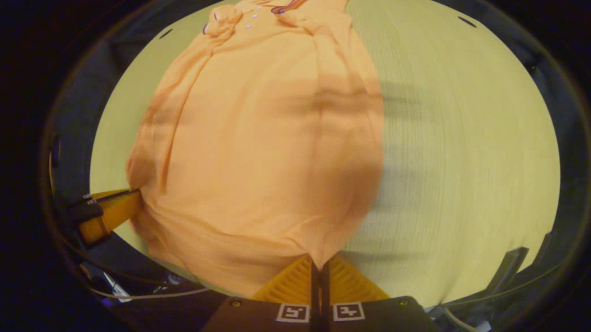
<question>Range to the spot at pixel (x=225, y=200)? Answer in a sentence.</question>
<answer>The distance from the camera to the spot at pixel (x=225, y=200) is 6.1 inches.</answer>
<question>Depth of the spot at pixel (x=271, y=103) from the viewer? Answer in a sentence.</question>
<answer>The camera's distance to the spot at pixel (x=271, y=103) comes out to 6.1 inches.</answer>
<question>Need depth of the spot at pixel (x=276, y=88) from the camera. Answer in a sentence.</question>
<answer>From the viewpoint of this photo, the spot at pixel (x=276, y=88) is 6.1 inches away.</answer>
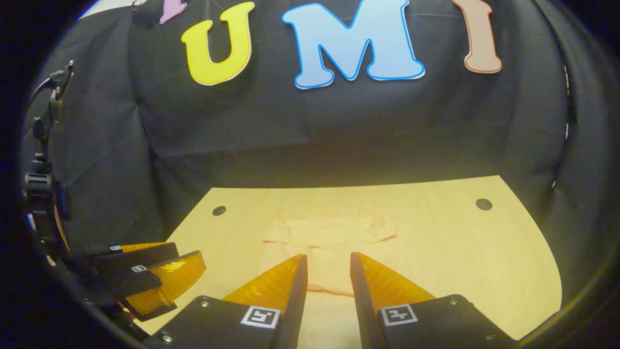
<question>Range to the spot at pixel (x=348, y=51)? Answer in a sentence.</question>
<answer>The distance from the camera to the spot at pixel (x=348, y=51) is 18.8 inches.</answer>
<question>Depth of the spot at pixel (x=253, y=183) from the viewer? Answer in a sentence.</question>
<answer>The camera's distance to the spot at pixel (x=253, y=183) comes out to 31.4 inches.</answer>
<question>Need depth of the spot at pixel (x=302, y=26) from the camera. Answer in a sentence.</question>
<answer>From the viewpoint of this photo, the spot at pixel (x=302, y=26) is 18.1 inches away.</answer>
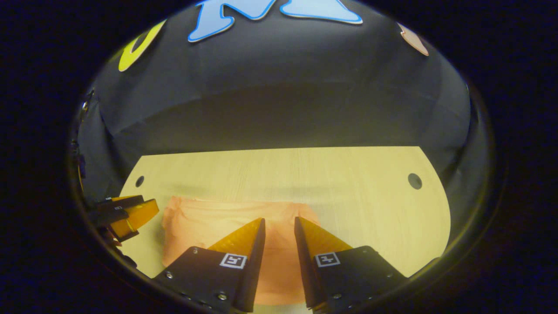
<question>Range to the spot at pixel (x=377, y=94)? Answer in a sentence.</question>
<answer>The distance from the camera to the spot at pixel (x=377, y=94) is 9.9 inches.</answer>
<question>Depth of the spot at pixel (x=209, y=70) from the viewer? Answer in a sentence.</question>
<answer>The camera's distance to the spot at pixel (x=209, y=70) comes out to 9.0 inches.</answer>
<question>Need depth of the spot at pixel (x=317, y=159) from the camera. Answer in a sentence.</question>
<answer>From the viewpoint of this photo, the spot at pixel (x=317, y=159) is 17.0 inches away.</answer>
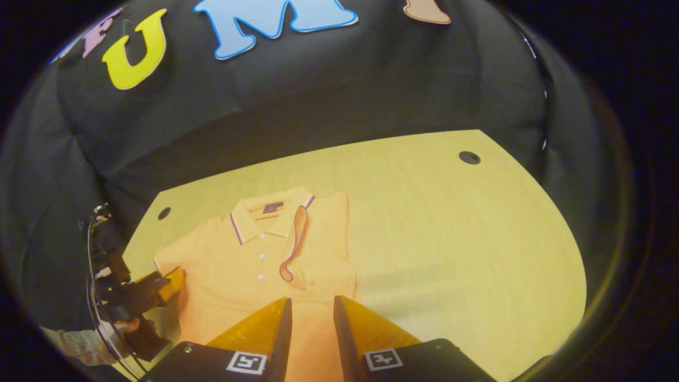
<question>Range to the spot at pixel (x=367, y=317)? Answer in a sentence.</question>
<answer>The distance from the camera to the spot at pixel (x=367, y=317) is 4.2 inches.</answer>
<question>Depth of the spot at pixel (x=389, y=194) from the viewer? Answer in a sentence.</question>
<answer>The camera's distance to the spot at pixel (x=389, y=194) comes out to 15.5 inches.</answer>
<question>Need depth of the spot at pixel (x=231, y=187) from the camera. Answer in a sentence.</question>
<answer>From the viewpoint of this photo, the spot at pixel (x=231, y=187) is 20.4 inches away.</answer>
